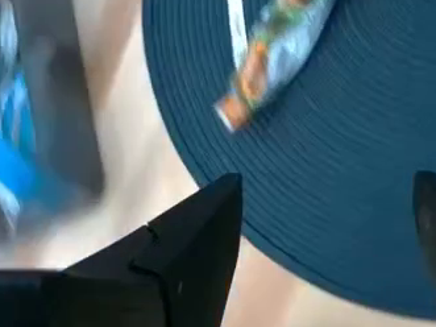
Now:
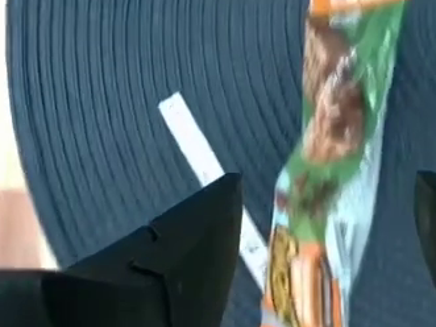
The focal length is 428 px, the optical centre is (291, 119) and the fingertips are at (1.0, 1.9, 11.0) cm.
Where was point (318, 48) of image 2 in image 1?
out of view
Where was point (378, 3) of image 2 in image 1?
out of view
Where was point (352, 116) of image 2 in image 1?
out of view
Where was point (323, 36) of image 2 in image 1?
out of view
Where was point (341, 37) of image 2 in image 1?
out of view
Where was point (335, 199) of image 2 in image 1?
[282, 27]
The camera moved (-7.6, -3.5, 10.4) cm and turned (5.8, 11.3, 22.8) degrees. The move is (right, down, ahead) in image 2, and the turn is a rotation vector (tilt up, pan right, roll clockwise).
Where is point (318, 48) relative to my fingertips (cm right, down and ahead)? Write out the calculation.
In image 1: out of view, so can't triangulate
Estimated depth ~ 13.6 cm
Right of the camera = (x - centre x) * depth / focal length = (318 - 291) * 13.6 / 428 = 0.9 cm
Down from the camera = (y - centre y) * depth / focal length = (48 - 119) * 13.6 / 428 = -2.3 cm
Offset = (right, down, depth) - fingertips = (0.9, -2.3, 13.6) - (1.0, 1.9, 11.0) = (-0.1, -4.2, 2.6) cm
Between the fingers? no
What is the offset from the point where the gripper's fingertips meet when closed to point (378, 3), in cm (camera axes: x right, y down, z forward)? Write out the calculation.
In image 1: out of view, so can't triangulate
Estimated depth ~ 13.2 cm
Right of the camera = (x - centre x) * depth / focal length = (378 - 291) * 13.2 / 428 = 2.7 cm
Down from the camera = (y - centre y) * depth / focal length = (3 - 119) * 13.2 / 428 = -3.6 cm
Offset = (right, down, depth) - fingertips = (2.7, -3.6, 13.2) - (1.0, 1.9, 11.0) = (1.7, -5.5, 2.2) cm
Between the fingers? no
